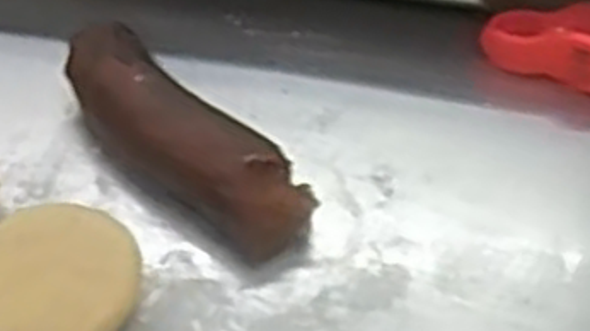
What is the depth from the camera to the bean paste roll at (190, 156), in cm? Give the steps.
Edges: (67, 51), (302, 237)
Real size parallel to the image plane ~ 12.0 cm
Apparent size = sqrt((302 - 67)**2 + (237 - 51)**2) = 300 px
Focal length ~ 1140 px
Depth = focal length * real size / apparent size = 1140 * 12.0 / 300 = 45.6 cm
